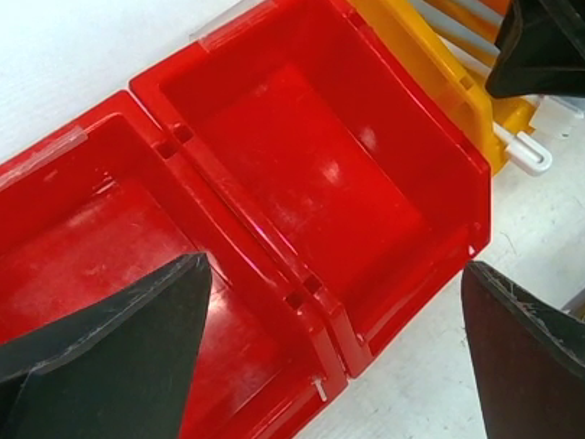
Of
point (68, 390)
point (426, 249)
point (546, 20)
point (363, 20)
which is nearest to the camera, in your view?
point (68, 390)

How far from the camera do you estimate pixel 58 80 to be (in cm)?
33.8

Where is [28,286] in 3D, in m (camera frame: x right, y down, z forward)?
(-0.136, 0.035, 0.308)

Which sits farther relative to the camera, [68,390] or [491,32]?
[491,32]

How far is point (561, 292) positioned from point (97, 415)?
35.4 cm

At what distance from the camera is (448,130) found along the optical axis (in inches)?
11.51

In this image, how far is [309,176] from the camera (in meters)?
0.35

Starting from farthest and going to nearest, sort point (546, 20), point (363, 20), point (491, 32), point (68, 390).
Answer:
point (491, 32) → point (363, 20) → point (546, 20) → point (68, 390)

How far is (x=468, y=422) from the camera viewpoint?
0.34 m

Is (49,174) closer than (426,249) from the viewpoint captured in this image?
Yes

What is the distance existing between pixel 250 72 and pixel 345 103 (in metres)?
0.06

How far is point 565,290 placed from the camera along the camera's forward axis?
375 millimetres

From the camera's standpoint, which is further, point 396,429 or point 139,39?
point 139,39

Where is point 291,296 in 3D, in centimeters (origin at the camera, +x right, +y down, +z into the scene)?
(0.0, 3.5, 25.9)

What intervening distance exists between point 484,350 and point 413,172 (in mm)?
225

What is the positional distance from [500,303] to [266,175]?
0.25m

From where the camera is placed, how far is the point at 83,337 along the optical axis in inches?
3.72

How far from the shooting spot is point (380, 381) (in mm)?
336

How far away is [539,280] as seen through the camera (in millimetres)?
372

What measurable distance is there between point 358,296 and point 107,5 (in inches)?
9.19

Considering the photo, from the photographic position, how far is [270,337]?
323 mm

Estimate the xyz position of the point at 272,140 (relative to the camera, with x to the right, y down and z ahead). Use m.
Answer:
(-0.012, -0.048, 0.352)

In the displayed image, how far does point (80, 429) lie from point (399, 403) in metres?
0.28
